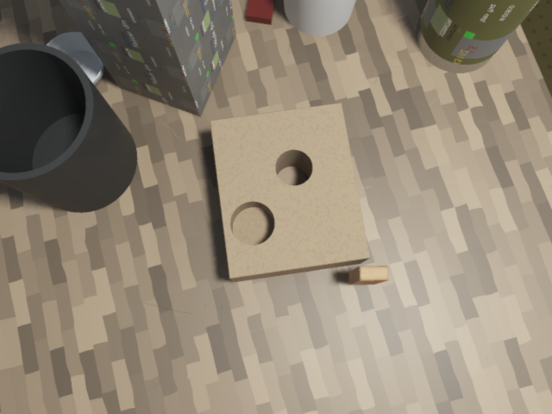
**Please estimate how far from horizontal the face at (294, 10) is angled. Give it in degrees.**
87°.

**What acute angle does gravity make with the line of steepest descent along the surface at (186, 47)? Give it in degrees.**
0°.

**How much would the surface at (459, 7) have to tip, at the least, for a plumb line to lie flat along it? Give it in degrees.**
0°.

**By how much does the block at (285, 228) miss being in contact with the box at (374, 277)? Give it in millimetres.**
5 mm.

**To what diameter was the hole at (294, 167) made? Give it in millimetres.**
27 mm.

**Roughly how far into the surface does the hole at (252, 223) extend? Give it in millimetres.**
20 mm.

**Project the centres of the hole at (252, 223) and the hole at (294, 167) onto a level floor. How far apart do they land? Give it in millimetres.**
50 mm.

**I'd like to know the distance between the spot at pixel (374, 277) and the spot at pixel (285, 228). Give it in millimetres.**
70 mm.

